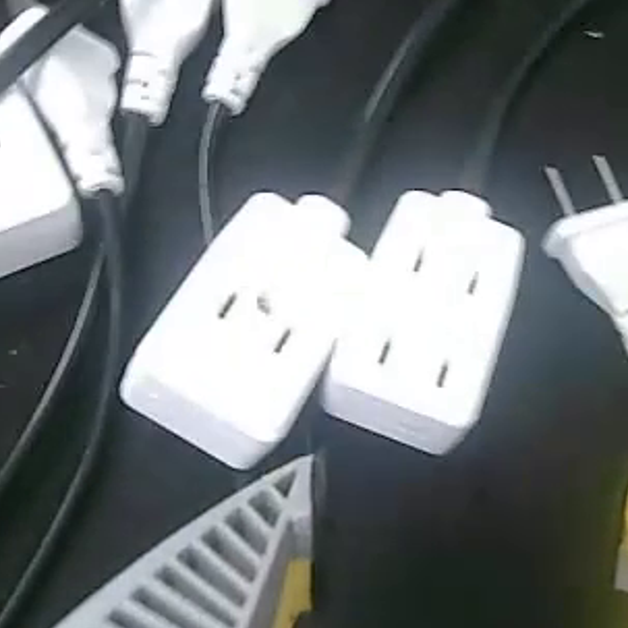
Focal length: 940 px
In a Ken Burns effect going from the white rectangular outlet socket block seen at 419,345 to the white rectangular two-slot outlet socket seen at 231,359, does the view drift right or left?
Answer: left
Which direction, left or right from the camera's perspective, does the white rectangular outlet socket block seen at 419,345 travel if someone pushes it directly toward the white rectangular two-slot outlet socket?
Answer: left
